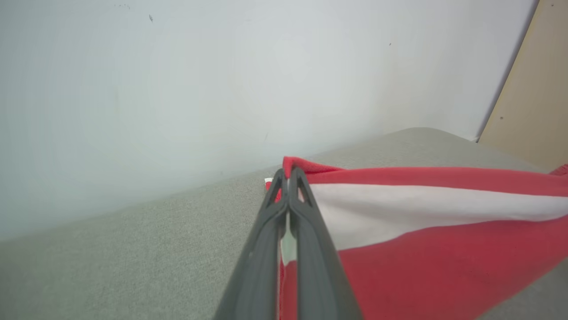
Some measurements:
more remote of the point at x=118, y=298 and the point at x=393, y=150	point at x=393, y=150
more remote of the point at x=53, y=234 and the point at x=457, y=64	point at x=457, y=64
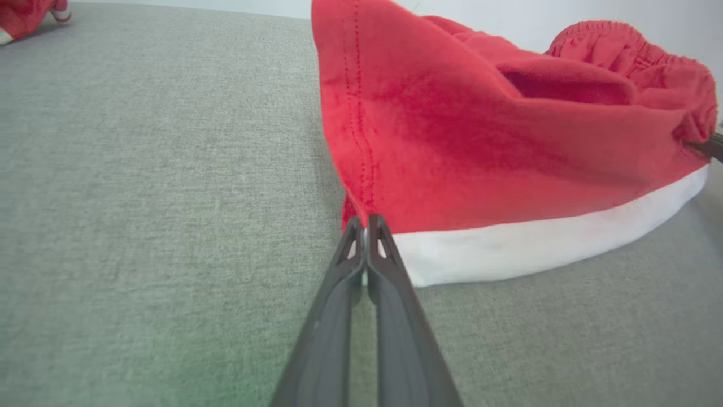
more remote of the point at x=567, y=216 and the point at x=80, y=278	point at x=567, y=216
more remote of the point at x=59, y=341 and the point at x=240, y=121	point at x=240, y=121
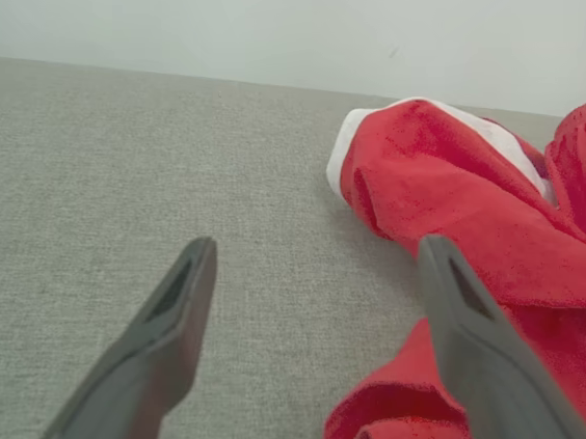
more remote of the point at x=95, y=121 and the point at x=551, y=89	point at x=551, y=89
more remote of the point at x=65, y=352 and the point at x=189, y=64	point at x=189, y=64
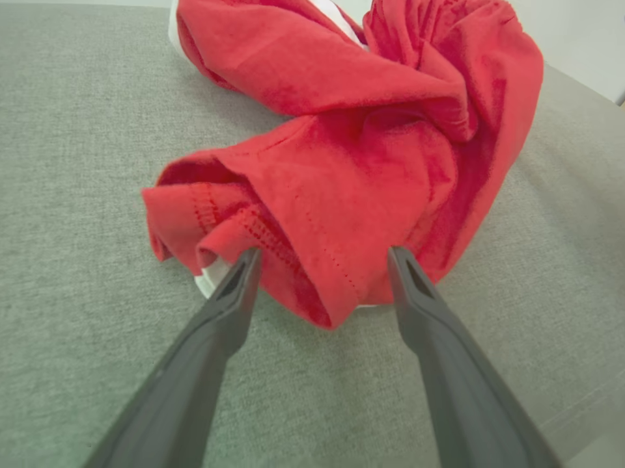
more remote of the point at x=180, y=114 and the point at x=192, y=308	point at x=180, y=114
more remote of the point at x=188, y=304 and the point at x=501, y=58	point at x=501, y=58
